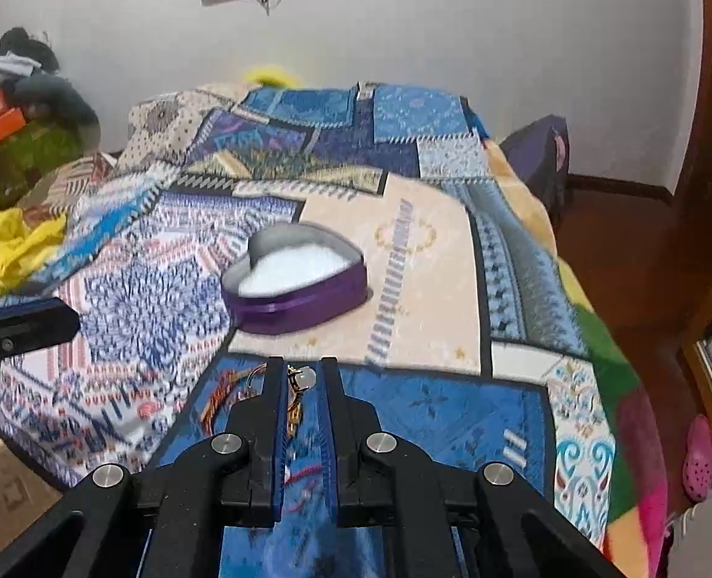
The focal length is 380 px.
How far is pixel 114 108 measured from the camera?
1358 millimetres

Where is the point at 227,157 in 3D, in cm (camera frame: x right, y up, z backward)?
(-15.6, 16.5, -43.1)

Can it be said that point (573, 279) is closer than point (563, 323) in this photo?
No

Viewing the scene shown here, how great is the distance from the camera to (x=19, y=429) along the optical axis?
0.152 metres

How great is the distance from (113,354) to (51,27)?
193.8cm

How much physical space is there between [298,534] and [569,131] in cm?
179.2

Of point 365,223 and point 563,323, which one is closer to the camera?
point 563,323

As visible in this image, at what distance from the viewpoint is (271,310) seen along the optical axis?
0.775 ft

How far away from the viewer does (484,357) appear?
218mm

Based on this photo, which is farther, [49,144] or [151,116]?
[49,144]

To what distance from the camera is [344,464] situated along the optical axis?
0.248 feet

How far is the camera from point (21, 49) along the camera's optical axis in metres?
0.969

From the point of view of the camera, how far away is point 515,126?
4.639ft

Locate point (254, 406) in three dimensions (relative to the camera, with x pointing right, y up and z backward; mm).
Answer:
(-25, -30, -92)

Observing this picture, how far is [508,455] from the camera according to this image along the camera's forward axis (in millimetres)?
167

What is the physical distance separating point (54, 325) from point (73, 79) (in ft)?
6.270

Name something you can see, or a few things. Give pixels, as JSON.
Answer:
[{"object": "silver ring", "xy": [306, 377]}]

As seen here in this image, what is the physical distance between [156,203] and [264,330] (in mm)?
240
